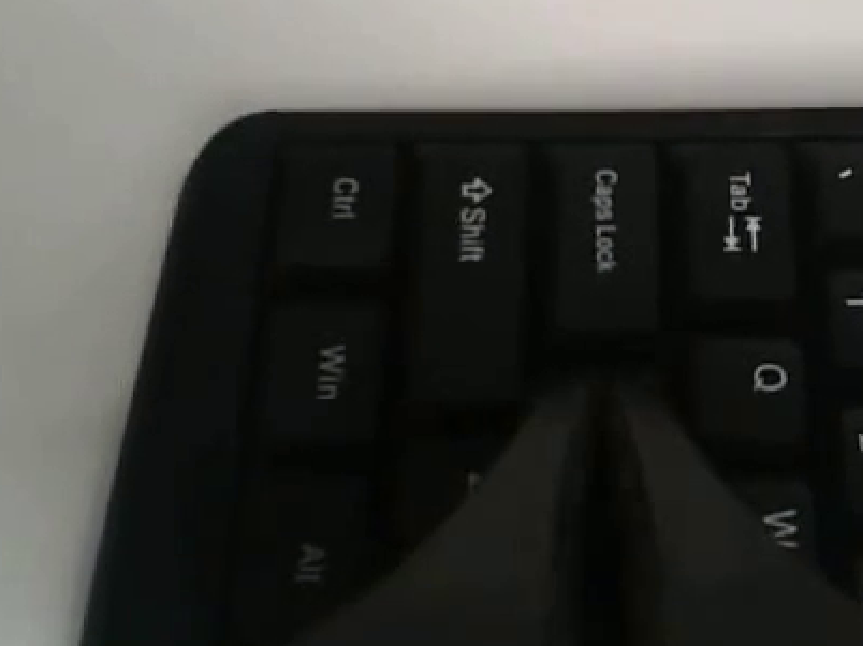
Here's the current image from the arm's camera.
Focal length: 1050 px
Left of the end effector or right of it, where's the key at column 469, row 271?

left

Would moving the gripper 0.7 inches in its pointing direction leave it still before the key at column 469, row 271?

yep

